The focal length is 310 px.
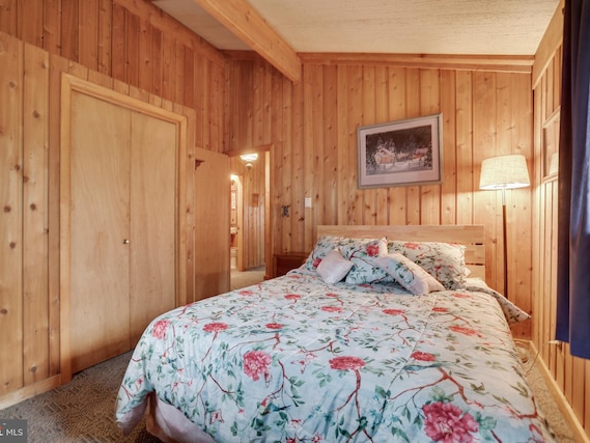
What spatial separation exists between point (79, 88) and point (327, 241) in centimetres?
224

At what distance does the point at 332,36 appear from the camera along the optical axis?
2.85 m

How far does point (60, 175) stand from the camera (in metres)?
2.04

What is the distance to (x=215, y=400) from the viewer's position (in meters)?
1.15

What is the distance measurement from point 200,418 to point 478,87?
318 cm

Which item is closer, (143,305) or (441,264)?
(441,264)

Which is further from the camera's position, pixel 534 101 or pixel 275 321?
pixel 534 101

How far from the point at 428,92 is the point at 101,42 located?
116 inches

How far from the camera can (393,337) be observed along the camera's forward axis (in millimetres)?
1181

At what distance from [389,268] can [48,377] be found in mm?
2340

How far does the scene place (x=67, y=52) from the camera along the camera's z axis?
2.34m

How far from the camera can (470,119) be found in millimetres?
2770

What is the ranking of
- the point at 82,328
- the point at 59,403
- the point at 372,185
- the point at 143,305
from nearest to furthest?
the point at 59,403 → the point at 82,328 → the point at 143,305 → the point at 372,185

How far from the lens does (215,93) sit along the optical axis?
3870mm

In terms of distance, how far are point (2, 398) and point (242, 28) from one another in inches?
117

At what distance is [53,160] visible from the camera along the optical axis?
6.60 ft

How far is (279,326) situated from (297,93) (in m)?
2.97

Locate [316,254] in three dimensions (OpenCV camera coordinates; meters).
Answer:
(0.19, 0.29, 2.72)

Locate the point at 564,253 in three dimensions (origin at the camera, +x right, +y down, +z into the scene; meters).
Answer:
(1.32, 0.16, 1.55)

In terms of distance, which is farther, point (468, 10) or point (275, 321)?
point (468, 10)

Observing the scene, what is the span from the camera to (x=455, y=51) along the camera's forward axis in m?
2.67

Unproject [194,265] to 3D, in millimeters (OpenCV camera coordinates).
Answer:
(-1068, 462, 3235)

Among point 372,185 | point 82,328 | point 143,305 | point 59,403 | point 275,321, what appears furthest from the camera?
point 372,185
